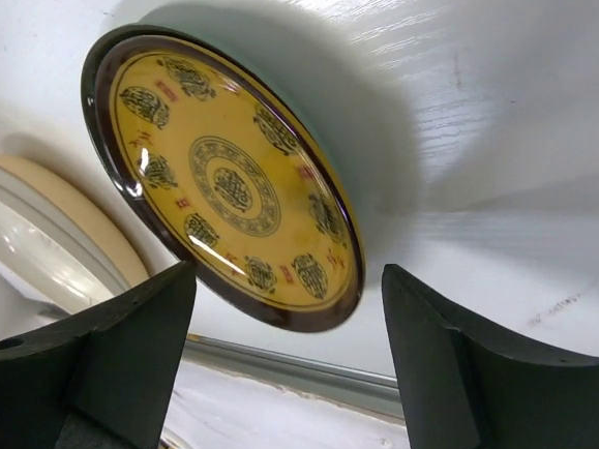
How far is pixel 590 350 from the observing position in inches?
6.18

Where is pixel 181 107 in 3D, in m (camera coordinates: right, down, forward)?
(-0.050, -0.050, 0.173)

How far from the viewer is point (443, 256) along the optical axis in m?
0.164

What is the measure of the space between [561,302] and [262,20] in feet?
0.487

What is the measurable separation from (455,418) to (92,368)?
71 millimetres

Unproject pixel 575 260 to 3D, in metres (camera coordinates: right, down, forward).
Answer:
(0.093, 0.012, 0.135)

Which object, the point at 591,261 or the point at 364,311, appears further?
the point at 364,311

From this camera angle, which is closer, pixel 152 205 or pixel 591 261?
pixel 591 261

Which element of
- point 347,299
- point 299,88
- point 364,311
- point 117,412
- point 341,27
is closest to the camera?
point 117,412

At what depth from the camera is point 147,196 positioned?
0.230m

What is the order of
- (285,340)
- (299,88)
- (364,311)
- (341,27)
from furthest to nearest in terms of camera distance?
(285,340), (364,311), (299,88), (341,27)

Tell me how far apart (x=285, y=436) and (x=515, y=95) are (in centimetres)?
42.8

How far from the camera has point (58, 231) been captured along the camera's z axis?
0.272 meters

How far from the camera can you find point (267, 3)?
0.132 m

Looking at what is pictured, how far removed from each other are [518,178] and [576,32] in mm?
45

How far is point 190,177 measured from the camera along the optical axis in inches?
8.02

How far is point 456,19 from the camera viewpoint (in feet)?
0.350

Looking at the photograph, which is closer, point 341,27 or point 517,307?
point 341,27

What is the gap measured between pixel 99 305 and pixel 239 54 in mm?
101

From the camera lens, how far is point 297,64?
141 millimetres

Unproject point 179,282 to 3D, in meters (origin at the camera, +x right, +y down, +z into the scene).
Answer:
(-0.039, 0.019, 0.132)

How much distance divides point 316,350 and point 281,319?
0.072m

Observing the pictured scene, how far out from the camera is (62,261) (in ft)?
1.260
